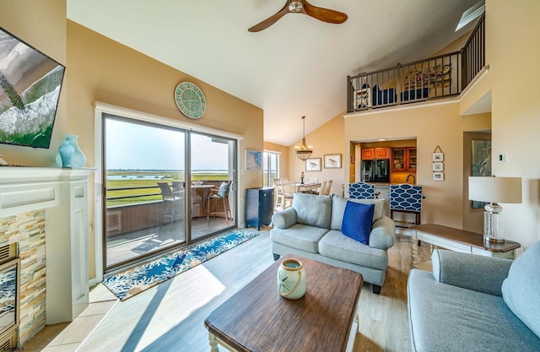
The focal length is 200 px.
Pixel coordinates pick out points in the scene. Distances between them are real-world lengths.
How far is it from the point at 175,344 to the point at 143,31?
3277mm

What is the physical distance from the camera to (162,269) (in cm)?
255

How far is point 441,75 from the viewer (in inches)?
169

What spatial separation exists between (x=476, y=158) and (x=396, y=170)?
2688 millimetres

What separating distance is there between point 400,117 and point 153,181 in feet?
15.9

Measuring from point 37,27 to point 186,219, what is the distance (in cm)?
264

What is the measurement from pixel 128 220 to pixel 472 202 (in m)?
6.12

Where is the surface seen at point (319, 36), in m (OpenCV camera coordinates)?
(0.83, -2.34, 3.35)

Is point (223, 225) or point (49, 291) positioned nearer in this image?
point (49, 291)

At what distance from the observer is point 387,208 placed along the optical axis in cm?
449

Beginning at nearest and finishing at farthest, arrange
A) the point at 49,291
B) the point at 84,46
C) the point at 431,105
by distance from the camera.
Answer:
1. the point at 49,291
2. the point at 84,46
3. the point at 431,105

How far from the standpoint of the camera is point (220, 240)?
3578mm

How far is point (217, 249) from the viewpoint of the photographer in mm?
3193

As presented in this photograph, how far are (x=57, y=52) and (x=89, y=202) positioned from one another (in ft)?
4.92

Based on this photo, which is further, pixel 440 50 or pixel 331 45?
pixel 440 50

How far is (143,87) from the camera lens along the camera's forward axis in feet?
9.04

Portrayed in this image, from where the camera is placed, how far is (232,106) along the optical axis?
13.8 feet

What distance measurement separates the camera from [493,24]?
2.48m

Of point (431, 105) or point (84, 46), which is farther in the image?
point (431, 105)

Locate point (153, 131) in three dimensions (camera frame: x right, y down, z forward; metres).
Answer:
(-1.74, -0.67, 2.98)

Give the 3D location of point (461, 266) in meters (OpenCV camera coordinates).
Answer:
(1.38, 0.65, 1.44)

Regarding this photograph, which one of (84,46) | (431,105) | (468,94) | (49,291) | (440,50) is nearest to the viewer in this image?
(49,291)

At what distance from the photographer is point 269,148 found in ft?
23.9
